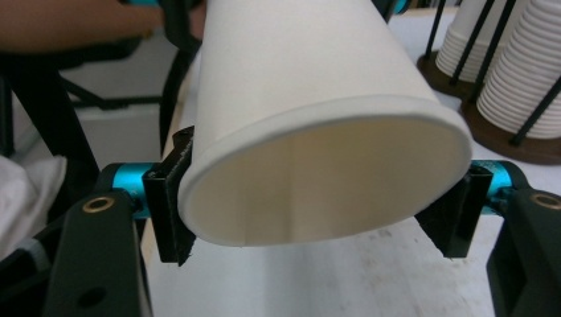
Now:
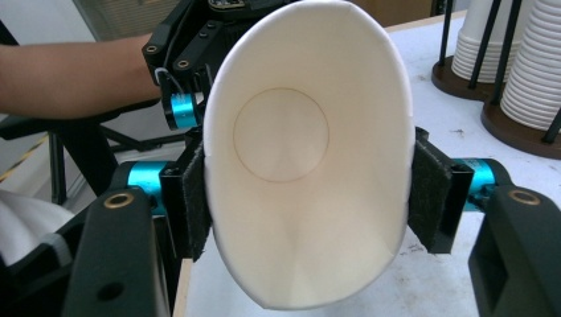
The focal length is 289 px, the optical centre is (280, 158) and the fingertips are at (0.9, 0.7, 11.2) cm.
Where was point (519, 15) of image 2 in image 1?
[509, 17]
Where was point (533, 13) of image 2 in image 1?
[524, 17]
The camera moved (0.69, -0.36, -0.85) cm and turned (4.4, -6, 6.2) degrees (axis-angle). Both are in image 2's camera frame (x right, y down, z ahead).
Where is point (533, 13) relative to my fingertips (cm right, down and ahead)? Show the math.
Match in image 1: (524, 17)
Lens distortion: small
Corrected for the turn = (524, 17) rotated by (-4.4, 6, -6.2) degrees = (552, 3)
Shift in x = 552 - 533 = 19 px
Pixels from centre = 552 - 280 = 272 px
Depth = (focal length * move right - pixels from centre * move ahead) / shift = (289 * 0.69 - 272 * (-0.85)) / 19 = (199.41 - (-231.2)) / 19 = 430.61 / 19 = 22.7 cm
Right of the camera ≈ 20.1 cm
Down from the camera ≈ -11.5 cm
From the fingertips = (right, down, depth) - fingertips = (20.1, -11.5, 22.7) - (0.9, 0.7, 11.2) = (19.2, -12.2, 11.5) cm
Between the fingers? no
